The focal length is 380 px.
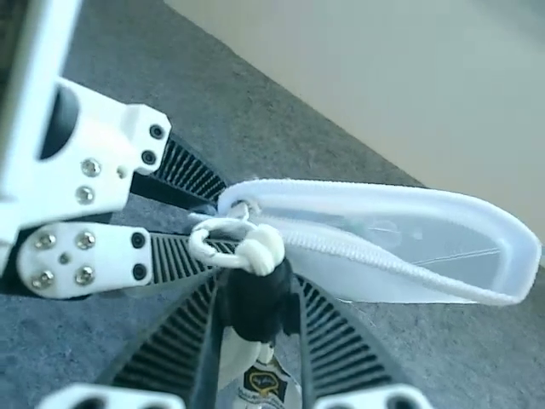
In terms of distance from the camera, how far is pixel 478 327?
1.270ft

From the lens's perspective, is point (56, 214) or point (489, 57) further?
point (489, 57)

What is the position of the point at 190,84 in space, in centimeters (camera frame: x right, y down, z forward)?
(-11.5, -15.0, 47.9)

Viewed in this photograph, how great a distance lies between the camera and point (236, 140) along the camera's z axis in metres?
0.441

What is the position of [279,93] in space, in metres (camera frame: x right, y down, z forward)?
(-0.004, -0.159, 0.547)

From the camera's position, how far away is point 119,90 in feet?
1.385

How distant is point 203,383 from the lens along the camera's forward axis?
8.3 centimetres

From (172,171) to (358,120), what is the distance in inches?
16.30

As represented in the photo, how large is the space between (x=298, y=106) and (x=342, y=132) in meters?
0.073

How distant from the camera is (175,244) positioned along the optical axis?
0.143m

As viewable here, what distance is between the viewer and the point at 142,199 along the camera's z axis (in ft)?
1.109

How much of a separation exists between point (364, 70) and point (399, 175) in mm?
146

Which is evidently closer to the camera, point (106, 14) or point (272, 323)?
point (272, 323)

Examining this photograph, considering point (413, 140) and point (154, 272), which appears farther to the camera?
point (413, 140)

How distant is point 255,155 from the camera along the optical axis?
43.7 centimetres

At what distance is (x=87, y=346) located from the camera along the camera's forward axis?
24.7cm

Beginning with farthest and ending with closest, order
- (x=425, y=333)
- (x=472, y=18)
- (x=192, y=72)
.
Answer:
(x=192, y=72) > (x=472, y=18) > (x=425, y=333)

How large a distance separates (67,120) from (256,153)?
33.0 cm

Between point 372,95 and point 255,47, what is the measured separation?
0.184 metres

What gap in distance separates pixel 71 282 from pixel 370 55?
0.459m

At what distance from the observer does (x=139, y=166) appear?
140mm

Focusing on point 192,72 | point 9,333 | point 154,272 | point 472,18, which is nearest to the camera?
point 154,272

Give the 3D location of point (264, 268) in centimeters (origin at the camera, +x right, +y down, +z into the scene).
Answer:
(-0.5, 1.8, 10.9)
